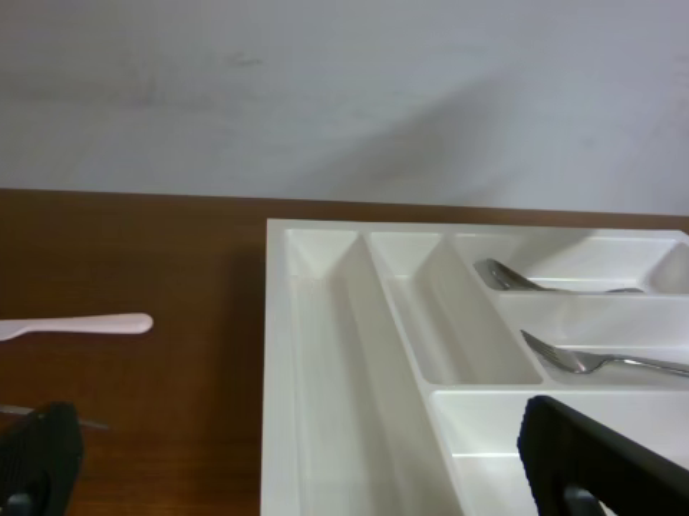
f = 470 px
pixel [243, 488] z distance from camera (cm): 26
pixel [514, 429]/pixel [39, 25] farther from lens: pixel [39, 25]
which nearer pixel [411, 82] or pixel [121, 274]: pixel [121, 274]
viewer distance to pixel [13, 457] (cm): 7
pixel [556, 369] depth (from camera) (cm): 38
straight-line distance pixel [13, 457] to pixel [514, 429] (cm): 29
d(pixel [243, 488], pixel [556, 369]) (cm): 26
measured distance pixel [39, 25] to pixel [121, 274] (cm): 30
